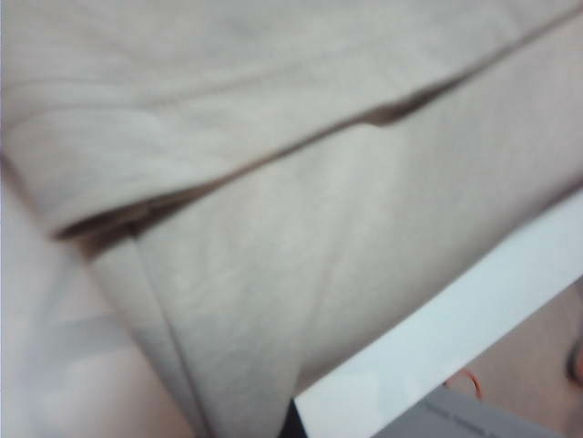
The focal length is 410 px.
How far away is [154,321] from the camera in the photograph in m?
0.100

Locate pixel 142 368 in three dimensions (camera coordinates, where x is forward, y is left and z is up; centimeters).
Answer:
(12.6, 4.7, -4.5)

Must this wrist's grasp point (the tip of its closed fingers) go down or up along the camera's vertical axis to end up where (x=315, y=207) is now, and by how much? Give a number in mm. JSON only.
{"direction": "up", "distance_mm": 42}

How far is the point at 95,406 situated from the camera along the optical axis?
12.2cm

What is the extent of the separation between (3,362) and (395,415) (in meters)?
0.126

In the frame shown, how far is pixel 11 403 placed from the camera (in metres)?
0.115

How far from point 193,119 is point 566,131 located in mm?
143

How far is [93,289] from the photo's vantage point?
0.120 metres

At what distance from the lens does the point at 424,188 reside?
13.9 cm

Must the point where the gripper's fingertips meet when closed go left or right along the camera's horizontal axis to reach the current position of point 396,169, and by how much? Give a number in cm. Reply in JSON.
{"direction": "right", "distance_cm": 4.1}

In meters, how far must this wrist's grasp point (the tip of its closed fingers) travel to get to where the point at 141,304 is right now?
0.034

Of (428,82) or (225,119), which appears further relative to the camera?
(428,82)

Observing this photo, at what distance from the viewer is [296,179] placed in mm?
122

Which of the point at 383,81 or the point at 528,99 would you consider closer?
the point at 383,81

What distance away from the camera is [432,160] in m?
0.141

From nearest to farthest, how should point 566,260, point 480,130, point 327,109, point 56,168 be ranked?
1. point 56,168
2. point 327,109
3. point 480,130
4. point 566,260

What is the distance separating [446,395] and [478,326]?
1.726ft

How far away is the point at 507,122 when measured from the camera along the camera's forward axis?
0.502 feet

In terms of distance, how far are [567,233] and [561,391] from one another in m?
1.278

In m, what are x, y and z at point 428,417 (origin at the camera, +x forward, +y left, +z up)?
(0.558, -0.173, -0.264)

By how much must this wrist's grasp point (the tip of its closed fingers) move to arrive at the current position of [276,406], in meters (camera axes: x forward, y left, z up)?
(-0.013, -0.005, 0.001)

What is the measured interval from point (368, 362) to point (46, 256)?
0.107 metres

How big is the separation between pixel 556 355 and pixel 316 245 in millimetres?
1314

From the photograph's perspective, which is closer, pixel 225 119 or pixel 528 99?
pixel 225 119

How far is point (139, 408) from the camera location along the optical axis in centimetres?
12.6

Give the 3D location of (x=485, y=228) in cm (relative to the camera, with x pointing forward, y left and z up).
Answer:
(14.6, -6.6, -0.3)

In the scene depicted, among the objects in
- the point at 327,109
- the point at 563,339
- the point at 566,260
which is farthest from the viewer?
the point at 563,339
